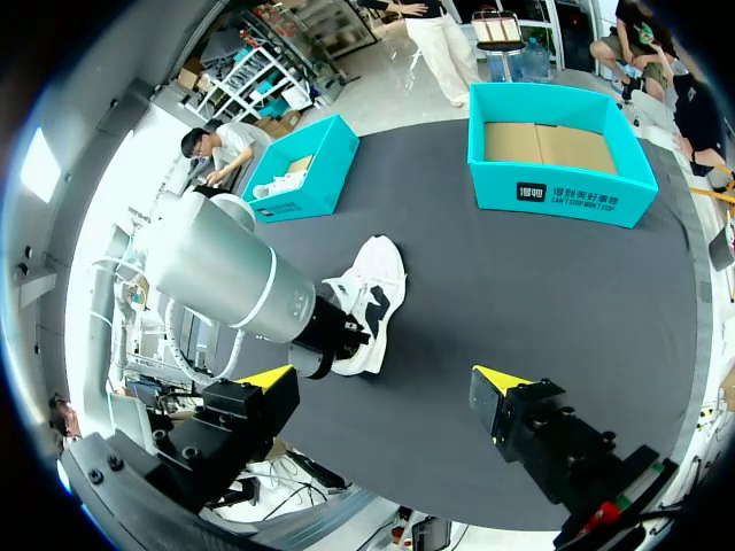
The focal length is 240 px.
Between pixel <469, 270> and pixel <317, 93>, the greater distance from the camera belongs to pixel <317, 93>.
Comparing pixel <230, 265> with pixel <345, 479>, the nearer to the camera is pixel <230, 265>.
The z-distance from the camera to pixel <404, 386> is 43.4 cm.
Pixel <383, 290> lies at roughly 46.6 cm from the camera.
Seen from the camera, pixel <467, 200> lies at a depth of 48.3 cm.
